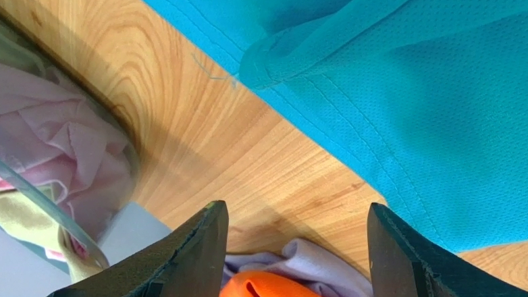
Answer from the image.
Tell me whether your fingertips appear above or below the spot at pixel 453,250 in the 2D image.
Above.
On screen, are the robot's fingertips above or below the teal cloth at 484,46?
Below.
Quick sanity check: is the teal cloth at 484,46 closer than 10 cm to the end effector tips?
Yes.
